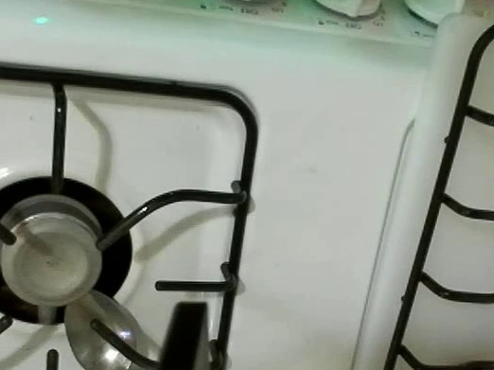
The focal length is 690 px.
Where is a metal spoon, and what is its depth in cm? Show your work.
Pixel: (98, 318)
Opposite edges: (77, 360), (135, 318)
Size in pixels = sqrt((135 - 77)^2 + (360 - 318)^2) = 72 px
Actual size: about 4.5 cm
Depth = focal length * actual size / size in pixels = 690 * 4.5 / 72 = 43.1 cm
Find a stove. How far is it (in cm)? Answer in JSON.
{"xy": [115, 114], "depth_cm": 40.8}
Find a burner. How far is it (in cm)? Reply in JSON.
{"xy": [23, 198], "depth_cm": 41.4}
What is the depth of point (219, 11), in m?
0.406
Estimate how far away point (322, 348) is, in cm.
49.7
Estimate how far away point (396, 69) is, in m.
0.428
